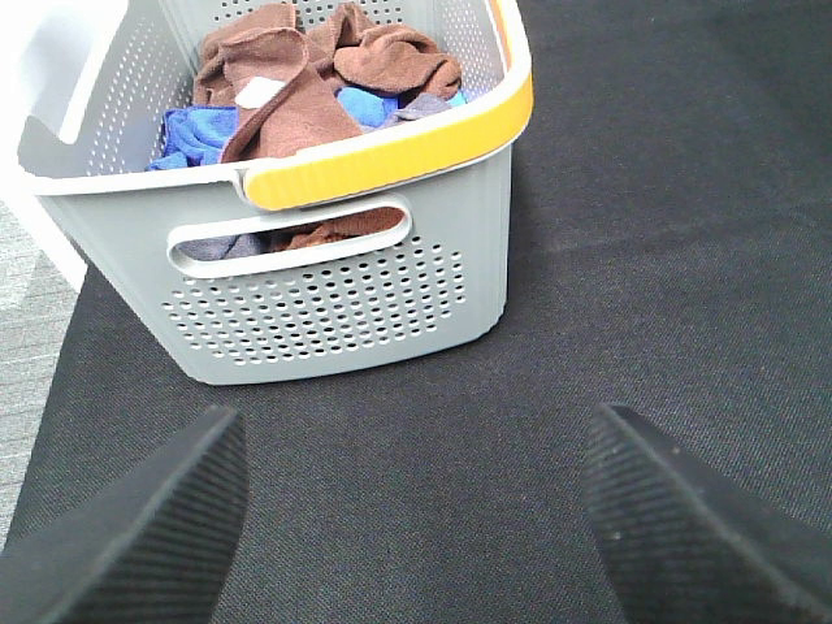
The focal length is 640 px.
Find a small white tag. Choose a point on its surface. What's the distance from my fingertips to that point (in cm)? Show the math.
Where the fingertips would meet: at (413, 452), depth ≈ 12.1 cm
Small white tag: at (256, 91), depth ≈ 46.6 cm
Ahead = object depth − fingertip depth = 46.6 − 12.1 = 34.5 cm
Right of the fingertips ≈ -11.3 cm
Down from the fingertips ≈ -17.0 cm
Total distance = √(ahead² + right² + down²) = √(34.5² + (-11.3)² + (-17.0)²) = 40.1 cm
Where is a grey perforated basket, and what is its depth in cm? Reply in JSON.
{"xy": [338, 306], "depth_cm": 35.8}
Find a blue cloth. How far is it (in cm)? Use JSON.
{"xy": [194, 131], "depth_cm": 49.2}
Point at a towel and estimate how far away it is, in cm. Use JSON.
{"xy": [306, 117], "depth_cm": 44.7}
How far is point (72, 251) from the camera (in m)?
0.610
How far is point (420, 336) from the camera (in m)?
0.396
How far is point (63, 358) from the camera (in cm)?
46.7
